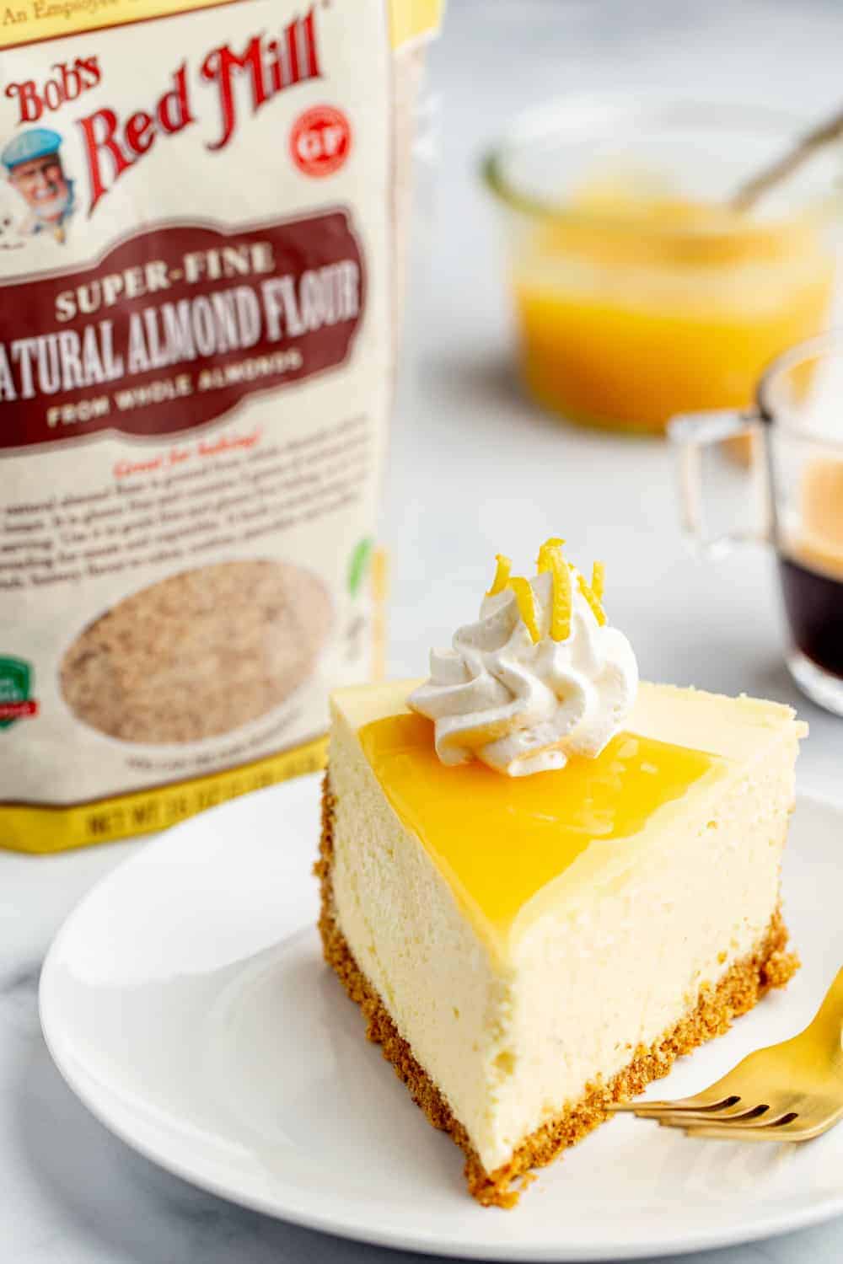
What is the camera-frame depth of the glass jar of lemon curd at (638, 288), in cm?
110.8
